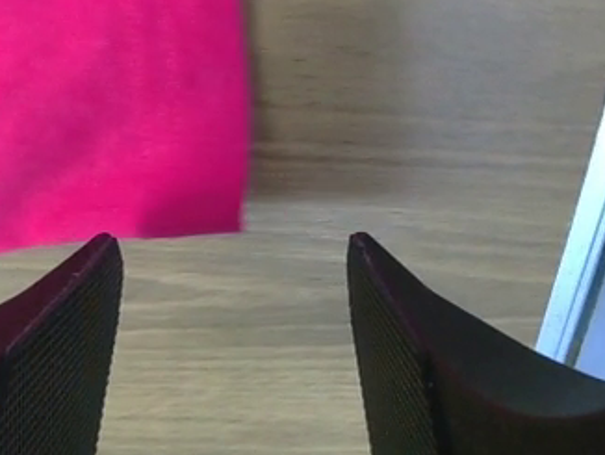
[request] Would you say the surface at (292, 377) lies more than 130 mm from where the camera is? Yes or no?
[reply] yes
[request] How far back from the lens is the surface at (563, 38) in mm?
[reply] ~154 mm
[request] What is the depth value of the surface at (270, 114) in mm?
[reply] ~161 mm
